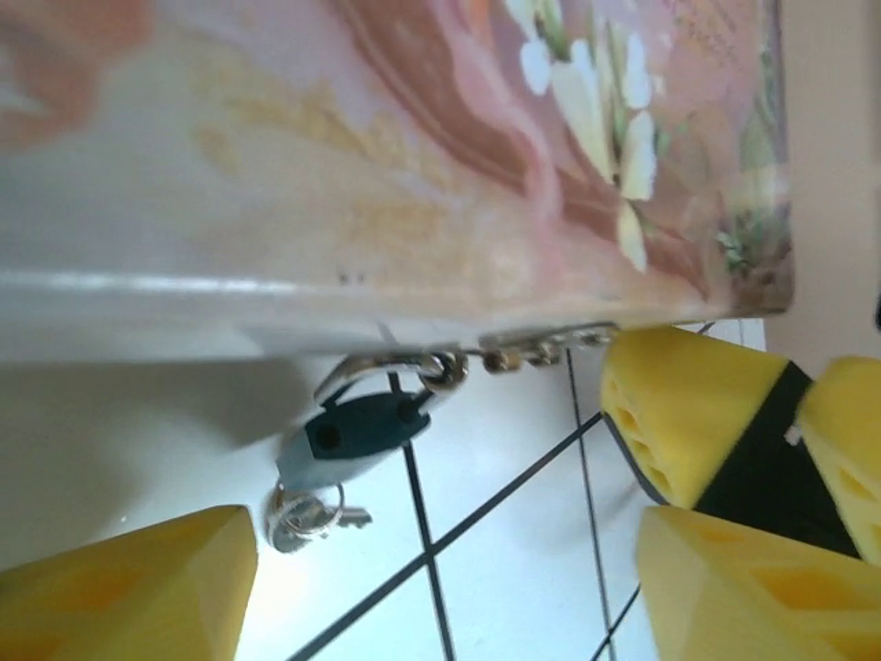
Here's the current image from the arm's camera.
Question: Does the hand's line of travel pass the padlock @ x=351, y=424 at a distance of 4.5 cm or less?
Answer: Yes

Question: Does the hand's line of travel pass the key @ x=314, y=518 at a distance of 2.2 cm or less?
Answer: No

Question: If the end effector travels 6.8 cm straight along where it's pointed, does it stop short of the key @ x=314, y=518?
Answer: No

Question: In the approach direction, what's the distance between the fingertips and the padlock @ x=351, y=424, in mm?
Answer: Roughly 20 mm ahead of the tips.

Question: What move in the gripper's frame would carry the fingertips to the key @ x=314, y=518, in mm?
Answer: Shift 32 mm left, 27 mm down and 29 mm forward.

